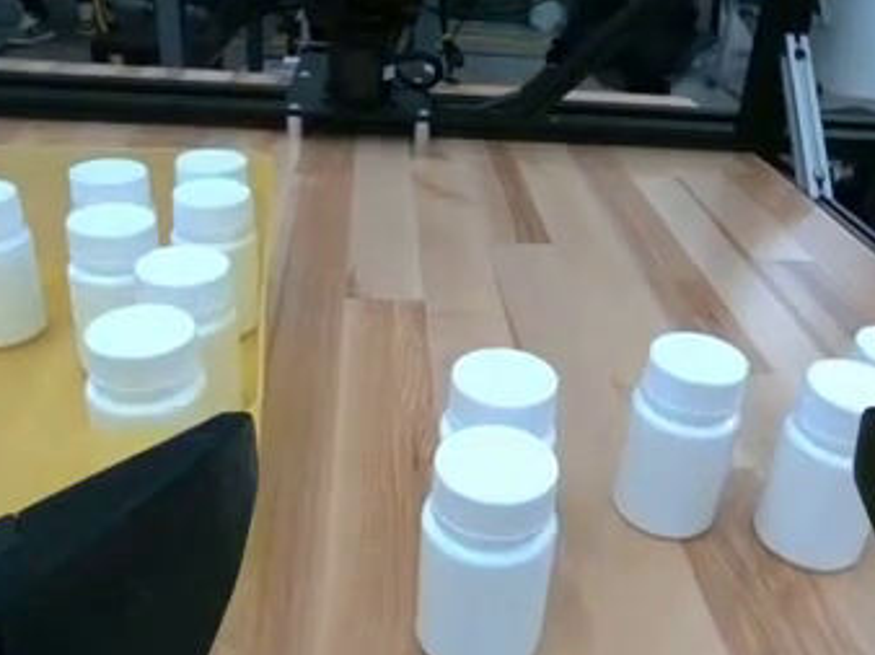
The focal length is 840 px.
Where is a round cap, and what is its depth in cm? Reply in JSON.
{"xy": [493, 464], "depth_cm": 23.5}
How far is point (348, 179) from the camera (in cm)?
62.2
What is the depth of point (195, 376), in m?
0.285
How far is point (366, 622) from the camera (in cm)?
27.1
